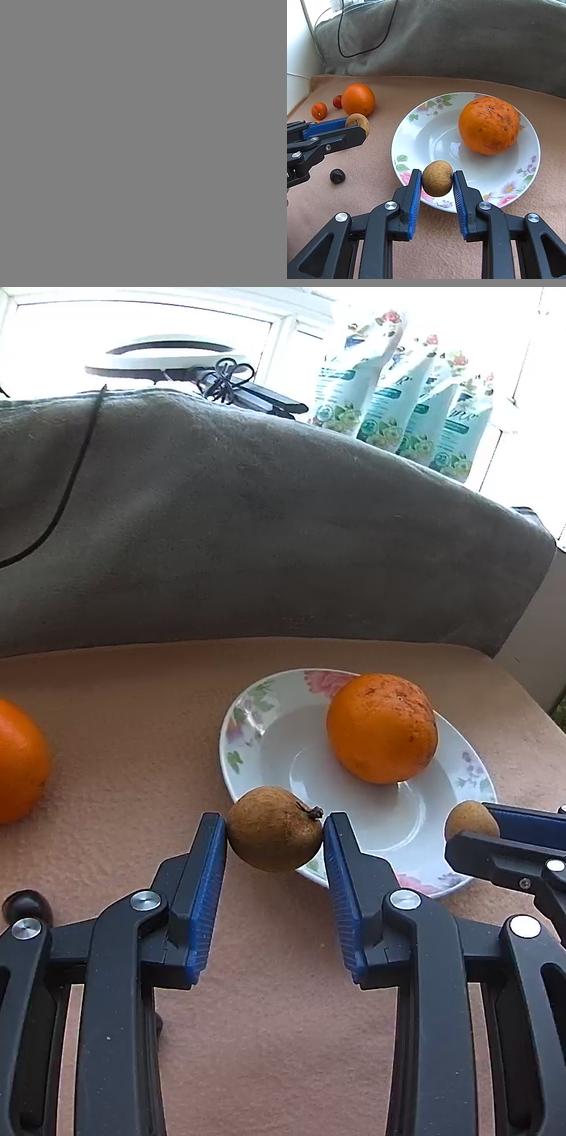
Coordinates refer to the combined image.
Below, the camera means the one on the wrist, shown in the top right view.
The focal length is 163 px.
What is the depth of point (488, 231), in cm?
6.1
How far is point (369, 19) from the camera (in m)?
0.247
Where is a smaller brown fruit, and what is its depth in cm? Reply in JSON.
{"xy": [437, 182], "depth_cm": 10.8}
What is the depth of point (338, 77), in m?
0.399
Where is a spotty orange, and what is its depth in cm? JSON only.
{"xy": [489, 125], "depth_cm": 16.1}
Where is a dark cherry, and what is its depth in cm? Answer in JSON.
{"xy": [337, 175], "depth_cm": 19.0}
